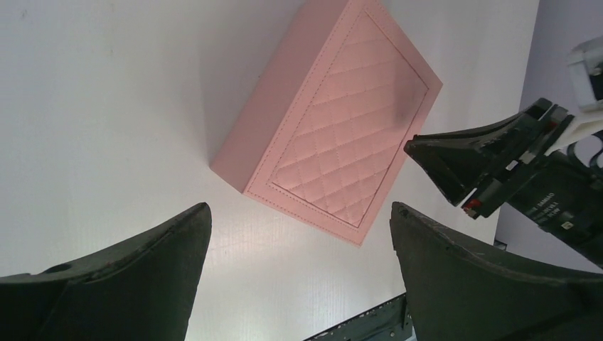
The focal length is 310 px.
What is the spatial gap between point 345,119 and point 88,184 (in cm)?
25.9

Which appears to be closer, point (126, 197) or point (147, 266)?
point (147, 266)

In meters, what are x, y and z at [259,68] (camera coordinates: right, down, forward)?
(-0.051, -0.121, 0.358)

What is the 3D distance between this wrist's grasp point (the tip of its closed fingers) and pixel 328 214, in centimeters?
17.5

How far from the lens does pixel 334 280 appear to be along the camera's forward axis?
1.657 feet

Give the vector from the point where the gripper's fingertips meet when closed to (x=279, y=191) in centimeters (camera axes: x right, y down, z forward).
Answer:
(-2.0, 0.1, 13.6)

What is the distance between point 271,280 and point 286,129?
0.25 m

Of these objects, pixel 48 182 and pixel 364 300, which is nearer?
pixel 48 182

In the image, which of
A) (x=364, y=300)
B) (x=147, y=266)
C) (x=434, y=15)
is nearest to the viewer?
(x=147, y=266)

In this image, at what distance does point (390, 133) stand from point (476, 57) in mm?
369

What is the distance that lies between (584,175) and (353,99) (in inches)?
7.59

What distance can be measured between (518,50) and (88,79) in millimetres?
777

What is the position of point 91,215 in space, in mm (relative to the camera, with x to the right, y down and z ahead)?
(-210, 44, 300)

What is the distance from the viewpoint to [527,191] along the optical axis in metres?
0.24

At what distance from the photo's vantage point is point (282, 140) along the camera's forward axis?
0.904ft

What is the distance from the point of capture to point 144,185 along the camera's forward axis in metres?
0.32

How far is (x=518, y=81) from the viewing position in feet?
2.21

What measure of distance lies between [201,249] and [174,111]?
22.8 centimetres

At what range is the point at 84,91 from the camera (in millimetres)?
276

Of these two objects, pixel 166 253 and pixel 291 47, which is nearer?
pixel 166 253

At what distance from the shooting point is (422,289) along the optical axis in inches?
4.31

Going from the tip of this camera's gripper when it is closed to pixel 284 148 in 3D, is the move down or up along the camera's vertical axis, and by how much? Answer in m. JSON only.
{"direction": "up", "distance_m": 0.039}

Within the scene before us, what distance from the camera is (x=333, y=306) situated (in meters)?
0.52

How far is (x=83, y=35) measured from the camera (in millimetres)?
267

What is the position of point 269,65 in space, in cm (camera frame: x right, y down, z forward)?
(-4.0, -12.6, 36.0)

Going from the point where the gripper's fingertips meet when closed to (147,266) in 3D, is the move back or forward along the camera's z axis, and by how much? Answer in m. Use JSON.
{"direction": "back", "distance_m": 0.061}

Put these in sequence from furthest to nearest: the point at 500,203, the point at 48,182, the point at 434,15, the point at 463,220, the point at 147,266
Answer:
1. the point at 463,220
2. the point at 434,15
3. the point at 48,182
4. the point at 500,203
5. the point at 147,266
